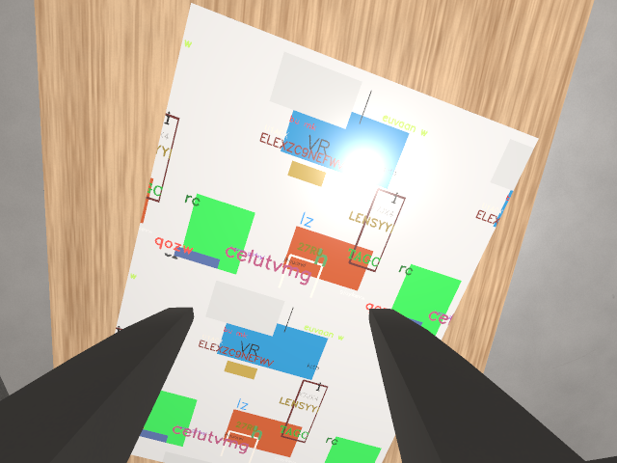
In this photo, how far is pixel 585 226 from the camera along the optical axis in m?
0.199

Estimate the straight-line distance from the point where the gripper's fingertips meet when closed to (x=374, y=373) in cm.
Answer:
13.9

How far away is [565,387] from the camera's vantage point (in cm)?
22.6

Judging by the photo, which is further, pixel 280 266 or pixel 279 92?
pixel 280 266

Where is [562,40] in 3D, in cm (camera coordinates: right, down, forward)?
(14.1, -10.7, 17.4)

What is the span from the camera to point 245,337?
0.209 metres

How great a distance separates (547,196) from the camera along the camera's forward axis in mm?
194

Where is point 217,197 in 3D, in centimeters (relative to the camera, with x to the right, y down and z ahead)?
(-5.5, -2.1, 18.8)

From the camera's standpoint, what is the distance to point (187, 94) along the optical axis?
0.572ft

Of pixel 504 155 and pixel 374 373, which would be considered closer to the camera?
pixel 504 155

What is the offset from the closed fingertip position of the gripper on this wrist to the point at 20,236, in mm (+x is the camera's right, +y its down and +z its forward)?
(-166, -26, 78)

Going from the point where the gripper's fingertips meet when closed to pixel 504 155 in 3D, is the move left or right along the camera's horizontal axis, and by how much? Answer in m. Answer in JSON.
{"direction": "right", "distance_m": 0.127}

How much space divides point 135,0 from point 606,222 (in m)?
0.306

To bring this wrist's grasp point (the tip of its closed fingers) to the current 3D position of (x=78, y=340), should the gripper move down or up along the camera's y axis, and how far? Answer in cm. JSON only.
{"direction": "down", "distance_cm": 4.3}

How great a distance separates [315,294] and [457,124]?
134mm

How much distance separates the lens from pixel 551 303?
0.692 ft

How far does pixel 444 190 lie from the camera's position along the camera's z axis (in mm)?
191

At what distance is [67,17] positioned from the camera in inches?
6.48

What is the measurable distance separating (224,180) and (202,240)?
40 millimetres

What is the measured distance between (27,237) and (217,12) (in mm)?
174

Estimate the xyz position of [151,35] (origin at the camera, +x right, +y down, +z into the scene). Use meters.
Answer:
(-0.084, -0.105, 0.167)

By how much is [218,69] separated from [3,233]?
164mm

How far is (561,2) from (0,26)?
301 millimetres

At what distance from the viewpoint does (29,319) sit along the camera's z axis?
0.203 m
